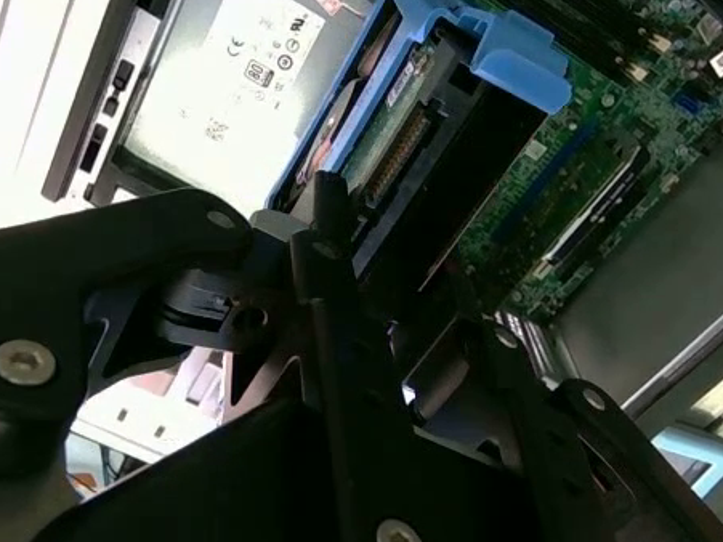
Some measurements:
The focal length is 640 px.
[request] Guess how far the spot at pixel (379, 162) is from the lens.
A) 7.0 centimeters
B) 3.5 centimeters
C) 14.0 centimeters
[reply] C
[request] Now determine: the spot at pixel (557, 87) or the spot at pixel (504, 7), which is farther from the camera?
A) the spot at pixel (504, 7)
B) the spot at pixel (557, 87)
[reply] A
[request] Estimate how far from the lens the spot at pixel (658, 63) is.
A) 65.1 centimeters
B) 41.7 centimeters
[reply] B
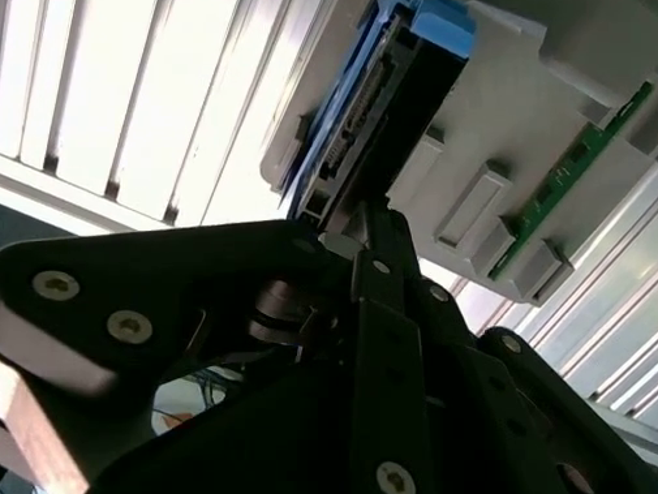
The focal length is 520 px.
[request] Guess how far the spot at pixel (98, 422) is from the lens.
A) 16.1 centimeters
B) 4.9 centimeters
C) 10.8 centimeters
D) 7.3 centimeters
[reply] D
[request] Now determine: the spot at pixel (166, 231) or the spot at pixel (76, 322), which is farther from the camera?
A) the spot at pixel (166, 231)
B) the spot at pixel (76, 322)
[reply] A
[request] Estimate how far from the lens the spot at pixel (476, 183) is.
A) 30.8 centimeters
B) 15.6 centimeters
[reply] A
